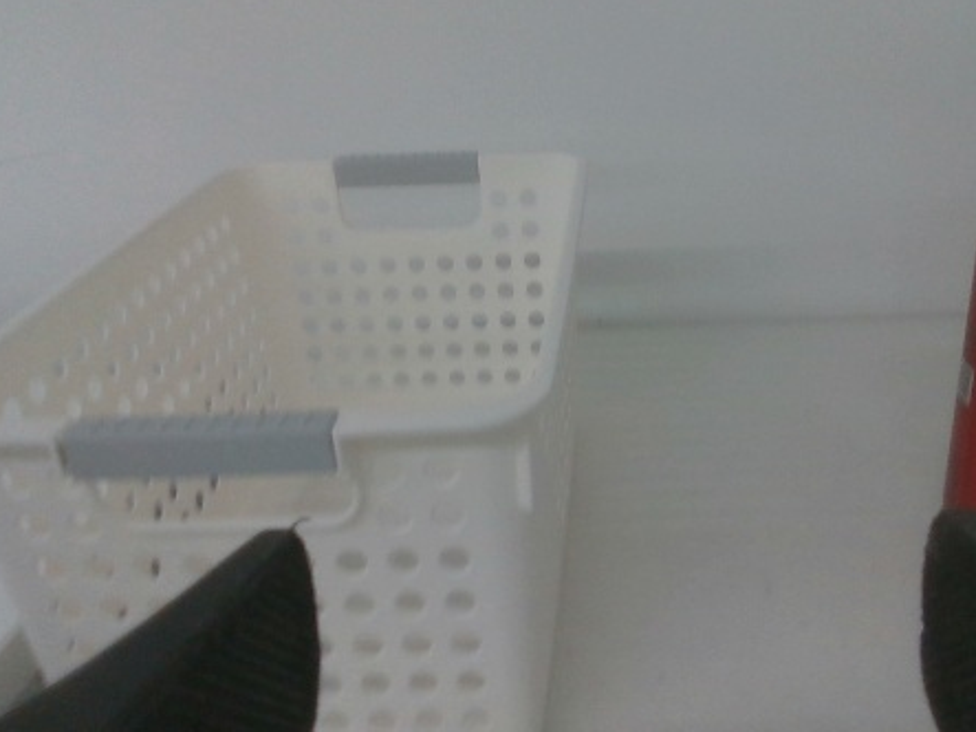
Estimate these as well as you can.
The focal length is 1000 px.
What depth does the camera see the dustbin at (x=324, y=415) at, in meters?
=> Approx. 0.251 m
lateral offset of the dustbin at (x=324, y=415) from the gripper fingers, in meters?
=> Left: 0.070 m
